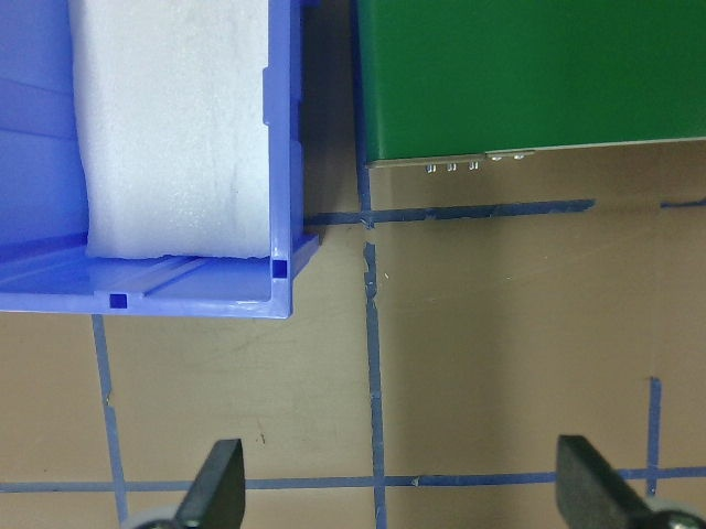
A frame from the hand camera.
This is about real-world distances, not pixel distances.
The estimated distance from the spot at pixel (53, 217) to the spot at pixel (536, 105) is 348 mm.
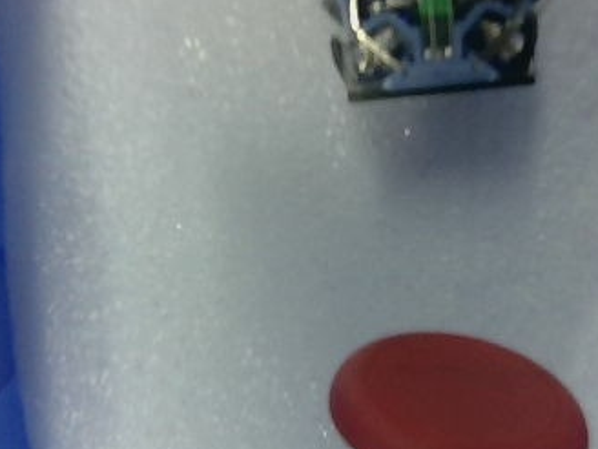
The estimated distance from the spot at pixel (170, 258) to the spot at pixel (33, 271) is 38 mm.
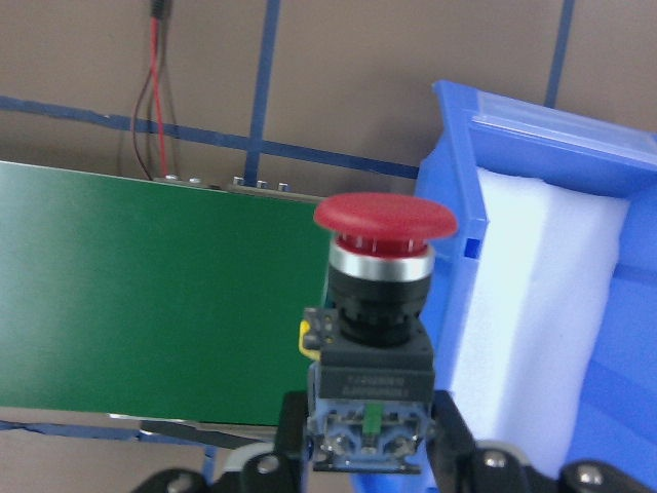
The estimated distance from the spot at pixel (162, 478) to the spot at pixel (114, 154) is 299 mm.
